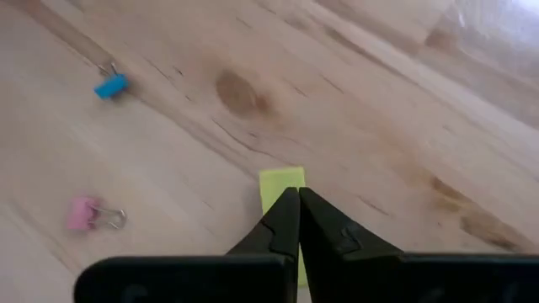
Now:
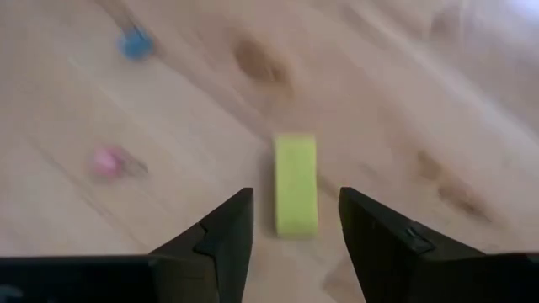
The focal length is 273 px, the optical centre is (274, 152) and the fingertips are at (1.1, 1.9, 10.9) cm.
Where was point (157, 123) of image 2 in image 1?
[135, 165]
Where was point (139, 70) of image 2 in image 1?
[117, 111]
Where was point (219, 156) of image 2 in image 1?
[202, 197]
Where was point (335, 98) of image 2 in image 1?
[327, 126]
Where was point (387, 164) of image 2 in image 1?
[394, 195]
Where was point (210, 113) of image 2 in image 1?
[191, 151]
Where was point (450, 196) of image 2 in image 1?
[477, 228]
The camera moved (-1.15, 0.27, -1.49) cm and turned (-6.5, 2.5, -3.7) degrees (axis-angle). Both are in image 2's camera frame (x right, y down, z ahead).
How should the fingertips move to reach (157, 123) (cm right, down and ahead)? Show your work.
Match in image 1: (135, 165)
Lens distortion: small
Corrected for the turn = (135, 165) rotated by (6.5, -2.5, 3.7) degrees = (120, 124)
Parallax in x = 120 - 157 = -37 px
Pixels from centre = 120 - 274 = -154 px
Depth = (focal length × move right - pixels from centre × move ahead) / parallax = (273 × (-1.15) - (-154) × (-1.49)) / (-37) = (-313.95 - 229.46) / (-37) = -543.41 / (-37) = 14.7 cm
Right of the camera = (x - centre x) × depth / focal length = (157 - 274) × 14.7 / 273 = -6.3 cm
Down from the camera = (y - centre y) × depth / focal length = (123 - 152) × 14.7 / 273 = -1.6 cm
From the fingertips = (right, down, depth) - fingertips = (-6.3, -1.6, 14.7) - (1.1, 1.9, 10.9) = (-7.4, -3.5, 3.8) cm
Would closing now pinch that exact spot? no
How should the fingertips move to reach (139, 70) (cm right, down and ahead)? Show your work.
Match in image 1: (117, 111)
Lens distortion: small
Corrected for the turn = (117, 111) rotated by (6.5, -2.5, 3.7) degrees = (100, 66)
Parallax in x = 100 - 139 = -39 px
Pixels from centre = 100 - 274 = -174 px
Depth = (focal length × move right - pixels from centre × move ahead) / parallax = (273 × (-1.15) - (-174) × (-1.49)) / (-39) = (-313.95 - 259.26) / (-39) = -573.21 / (-39) = 14.7 cm
Right of the camera = (x - centre x) × depth / focal length = (139 - 274) × 14.7 / 273 = -7.3 cm
Down from the camera = (y - centre y) × depth / focal length = (70 - 152) × 14.7 / 273 = -4.4 cm
From the fingertips = (right, down, depth) - fingertips = (-7.3, -4.4, 14.7) - (1.1, 1.9, 10.9) = (-8.4, -6.3, 3.8) cm
Would closing now pinch that exact spot? no
